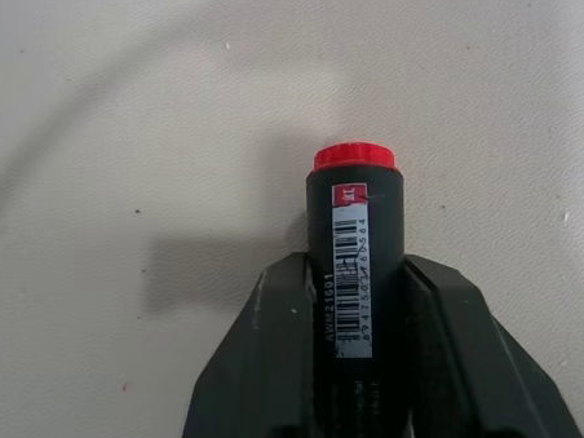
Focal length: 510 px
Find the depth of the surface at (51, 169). roughly 117 millimetres
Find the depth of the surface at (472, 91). roughly 111 millimetres
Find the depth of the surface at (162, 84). roughly 117 millimetres
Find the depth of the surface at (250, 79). roughly 116 millimetres
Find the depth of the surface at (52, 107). roughly 120 millimetres
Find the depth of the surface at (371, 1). roughly 117 millimetres
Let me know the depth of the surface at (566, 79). roughly 109 millimetres
